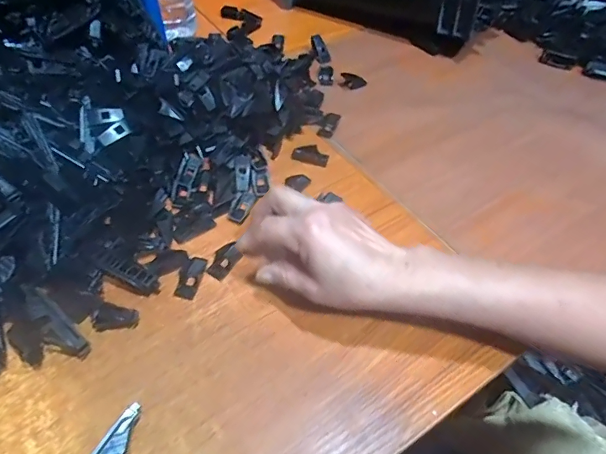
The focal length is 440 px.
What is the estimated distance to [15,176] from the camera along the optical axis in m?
0.394

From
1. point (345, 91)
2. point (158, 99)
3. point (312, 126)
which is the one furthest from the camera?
point (345, 91)

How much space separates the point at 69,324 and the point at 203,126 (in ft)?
0.812

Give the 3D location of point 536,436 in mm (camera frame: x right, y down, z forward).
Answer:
(283, 255, 531)

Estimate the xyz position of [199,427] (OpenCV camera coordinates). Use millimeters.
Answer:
(-76, 148, 323)

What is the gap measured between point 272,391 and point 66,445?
15.1 centimetres

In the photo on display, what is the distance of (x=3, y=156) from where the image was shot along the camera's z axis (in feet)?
1.307

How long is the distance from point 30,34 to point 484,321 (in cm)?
54.5

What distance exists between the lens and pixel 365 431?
1.060 ft

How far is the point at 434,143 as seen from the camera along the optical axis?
537 mm

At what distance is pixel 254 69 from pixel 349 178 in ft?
0.597

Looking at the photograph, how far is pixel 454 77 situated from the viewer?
619 mm

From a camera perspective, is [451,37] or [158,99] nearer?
[158,99]

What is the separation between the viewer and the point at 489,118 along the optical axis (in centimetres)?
57.5

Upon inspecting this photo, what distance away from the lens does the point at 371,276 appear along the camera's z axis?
312 millimetres

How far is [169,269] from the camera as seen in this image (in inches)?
15.83

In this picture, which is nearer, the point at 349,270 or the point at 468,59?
the point at 349,270

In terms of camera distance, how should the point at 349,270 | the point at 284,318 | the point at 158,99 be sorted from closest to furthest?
the point at 349,270
the point at 284,318
the point at 158,99

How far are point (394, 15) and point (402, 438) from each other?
1.964 feet

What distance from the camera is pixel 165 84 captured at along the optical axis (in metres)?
0.479

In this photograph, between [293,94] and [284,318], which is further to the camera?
[293,94]

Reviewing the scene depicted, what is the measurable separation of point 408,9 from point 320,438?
597mm

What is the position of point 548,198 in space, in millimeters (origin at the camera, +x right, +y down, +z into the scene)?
(275, -33, 489)
